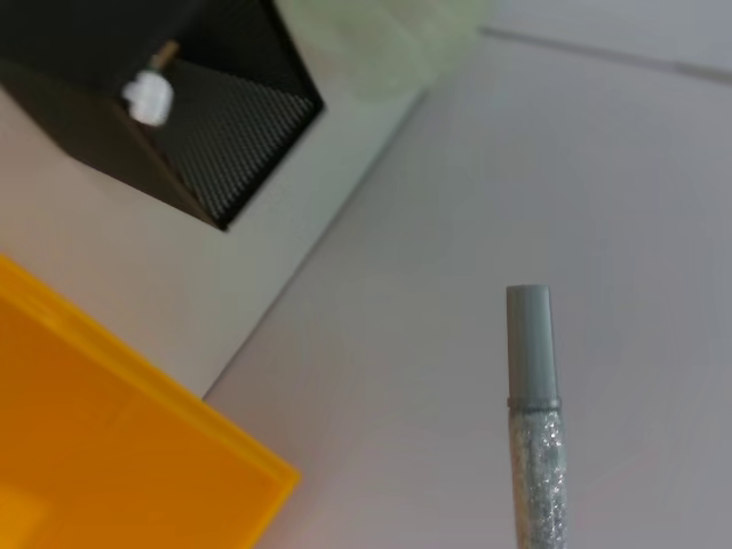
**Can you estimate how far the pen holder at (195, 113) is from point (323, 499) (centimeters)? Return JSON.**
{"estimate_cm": 22.0}

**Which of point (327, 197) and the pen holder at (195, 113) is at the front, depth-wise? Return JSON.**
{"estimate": "pen holder at (195, 113)"}

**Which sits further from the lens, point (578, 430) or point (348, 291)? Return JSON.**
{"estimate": "point (348, 291)"}

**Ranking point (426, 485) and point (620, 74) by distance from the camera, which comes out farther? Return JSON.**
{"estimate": "point (620, 74)"}

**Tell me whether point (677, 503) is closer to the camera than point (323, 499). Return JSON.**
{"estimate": true}

